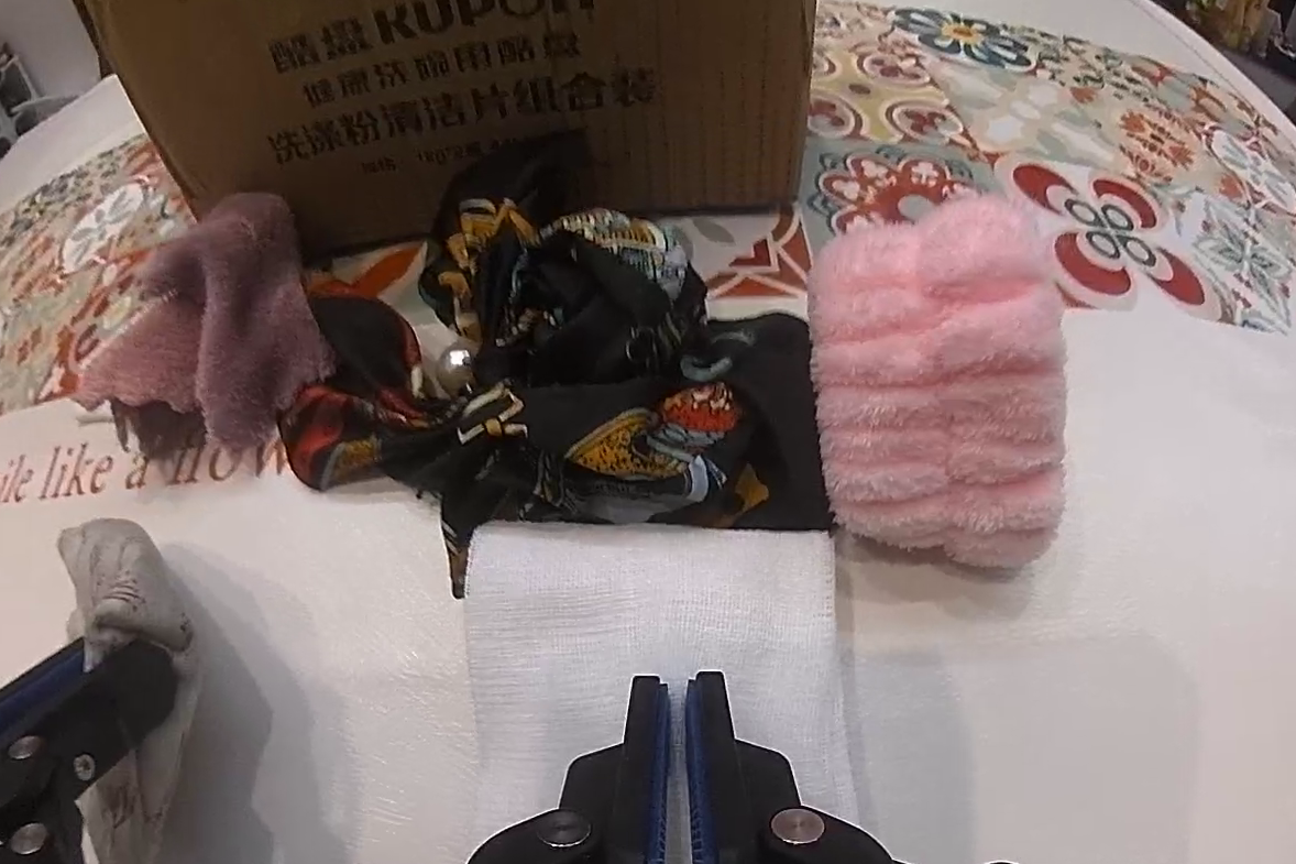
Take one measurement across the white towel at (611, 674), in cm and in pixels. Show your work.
Actual size ≈ 8.2 cm
Edges: (470, 684), (839, 659)
Size in pixels = √((839 - 470)² + (684 - 659)²) = 370 px
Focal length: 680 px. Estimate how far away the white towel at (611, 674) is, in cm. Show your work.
Distance from the camera = focal length × actual size / size in pixels = 680 × 8.2 / 370 = 15.1 cm
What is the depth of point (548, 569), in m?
0.147
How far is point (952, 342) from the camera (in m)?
0.122
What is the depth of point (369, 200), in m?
0.211
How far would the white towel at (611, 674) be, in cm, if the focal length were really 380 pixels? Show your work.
Distance from the camera = focal length × actual size / size in pixels = 380 × 8.2 / 370 = 8.4 cm
